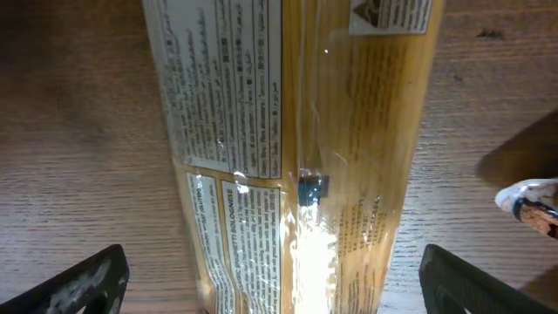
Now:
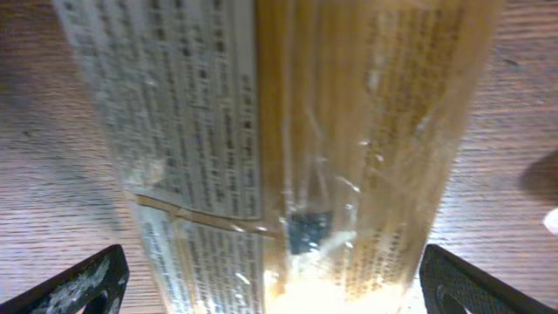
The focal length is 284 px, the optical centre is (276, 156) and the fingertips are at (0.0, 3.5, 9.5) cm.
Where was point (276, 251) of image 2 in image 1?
[290, 203]
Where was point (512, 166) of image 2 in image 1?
[468, 157]
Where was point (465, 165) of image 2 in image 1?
[432, 156]
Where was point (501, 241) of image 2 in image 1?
[468, 222]
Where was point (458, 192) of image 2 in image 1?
[429, 179]
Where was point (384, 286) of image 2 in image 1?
[369, 245]
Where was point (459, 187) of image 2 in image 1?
[430, 175]
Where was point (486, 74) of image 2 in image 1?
[441, 87]
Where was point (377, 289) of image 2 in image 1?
[364, 246]
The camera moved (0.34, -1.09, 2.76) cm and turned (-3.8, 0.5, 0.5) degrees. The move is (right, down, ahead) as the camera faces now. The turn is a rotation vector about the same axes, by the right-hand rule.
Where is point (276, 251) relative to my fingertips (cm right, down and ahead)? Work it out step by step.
Same point in image 1: (290, 203)
Lens distortion: small
Corrected for the turn = (290, 203) rotated by (3.8, -0.5, -0.5) degrees = (288, 184)
Parallax in y = 184 - 251 = -67 px
Pixels from centre = 184 - 156 = 28 px
Depth = (focal length × move down - pixels from centre × move ahead) / parallax = (284 × (-1.09) - 28 × 2.76) / (-67) = (-309.56 - 77.28) / (-67) = -386.84 / (-67) = 5.8 cm
Right of the camera = (x - centre x) × depth / focal length = (276 - 276) × 5.8 / 284 = 0.0 cm
Down from the camera = (y - centre y) × depth / focal length = (251 - 156) × 5.8 / 284 = 1.9 cm
From the fingertips = (right, down, depth) - fingertips = (0.0, 1.9, 5.8) - (0.0, 3.5, 9.5) = (0.0, -1.6, -3.7) cm
Is that point where the fingertips would close? no
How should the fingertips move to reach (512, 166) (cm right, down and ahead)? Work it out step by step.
Same point in image 1: (468, 157)
Lens distortion: small
Corrected for the turn = (468, 157) rotated by (3.8, -0.5, -0.5) degrees = (465, 137)
Parallax in x = 465 - 512 = -47 px
Pixels from centre = 465 - 276 = 189 px
Depth = (focal length × move right - pixels from centre × move ahead) / parallax = (284 × 0.34 - 189 × 2.76) / (-47) = (96.56 - 521.64) / (-47) = -425.08 / (-47) = 9.0 cm
Right of the camera = (x - centre x) × depth / focal length = (512 - 276) × 9.0 / 284 = 7.5 cm
Down from the camera = (y - centre y) × depth / focal length = (166 - 156) × 9.0 / 284 = 0.3 cm
From the fingertips = (right, down, depth) - fingertips = (7.5, 0.3, 9.0) - (0.0, 3.5, 9.5) = (7.5, -3.2, -0.5) cm
Is that point where the fingertips would close? no
